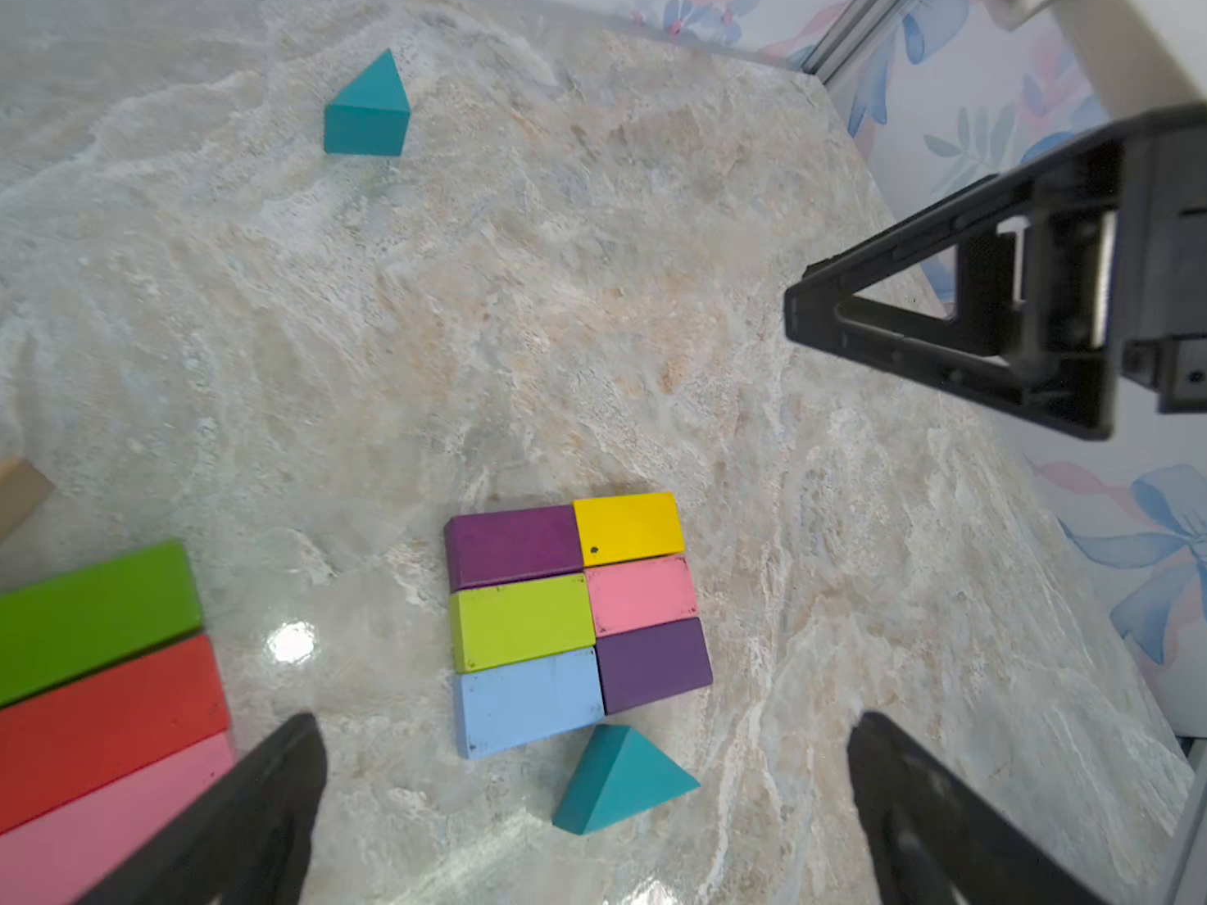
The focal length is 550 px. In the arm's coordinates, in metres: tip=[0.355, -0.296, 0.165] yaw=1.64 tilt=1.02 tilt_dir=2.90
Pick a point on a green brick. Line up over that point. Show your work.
Green brick: pixel (58, 630)
Where the gripper would land: (419, 728)
Offset right in the image ≈ -0.115 m
Offset up in the image ≈ 0.026 m
Image right, in the arm's axes = (cos(yaw), sin(yaw)) = (cos(1.64), sin(1.64)) = (-0.069, 0.998)
Image up, in the arm's axes = (-sin(yaw), cos(yaw)) = (-0.998, -0.069)
Move = offset right × image right + offset up × image up = -0.115 × (-0.069, 0.998) + 0.026 × (-0.998, -0.069) = (-0.018, -0.117) m
Target = tip + move = (0.355, -0.296) + (-0.018, -0.117) = (0.337, -0.413) m
Distance to move = √((-0.018)² + (-0.117)²) = 0.118 m
Lined up to begin with (within 0.02 m)? 0.118 ≥ 0.02, so no
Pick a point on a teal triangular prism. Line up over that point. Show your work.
Teal triangular prism: pixel (375, 91)
Where the gripper would land: (419, 728)
Offset right in the image ≈ -0.067 m
Offset up in the image ≈ 0.269 m
Image right, in the arm's axes = (cos(yaw), sin(yaw)) = (cos(1.64), sin(1.64)) = (-0.069, 0.998)
Image up, in the arm's axes = (-sin(yaw), cos(yaw)) = (-0.998, -0.069)
Move = offset right × image right + offset up × image up = -0.067 × (-0.069, 0.998) + 0.269 × (-0.998, -0.069) = (-0.264, -0.085) m
Target = tip + move = (0.355, -0.296) + (-0.264, -0.085) = (0.091, -0.381) m
Distance to move = √((-0.264)² + (-0.085)²) = 0.277 m
Lined up to begin with (within 0.02 m)? 0.277 ≥ 0.02, so no
